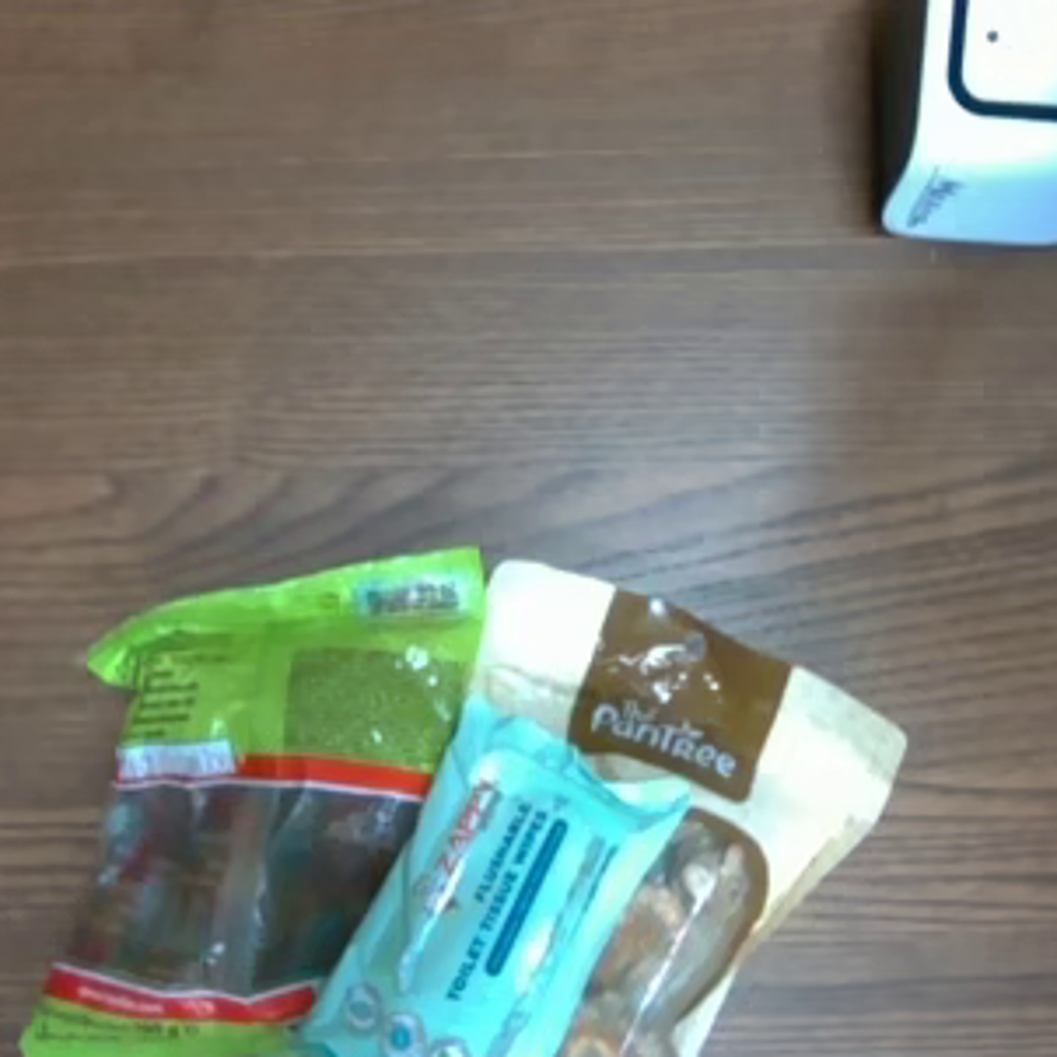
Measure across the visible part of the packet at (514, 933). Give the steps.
Real size ≈ 6.8 cm
Endpoints: (393, 872), (590, 972)
Size in pixels = √((590 - 393)² + (972 - 872)²) = 221 px
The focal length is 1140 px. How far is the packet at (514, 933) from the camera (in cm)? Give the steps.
Distance from the camera = focal length · real size / size in pixels = 1140 · 6.8 / 221 = 35.1 cm
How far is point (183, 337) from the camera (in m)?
0.453
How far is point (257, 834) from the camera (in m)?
0.362
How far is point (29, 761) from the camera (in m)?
0.413
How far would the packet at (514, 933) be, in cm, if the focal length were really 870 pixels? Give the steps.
Distance from the camera = focal length · real size / size in pixels = 870 · 6.8 / 221 = 26.8 cm
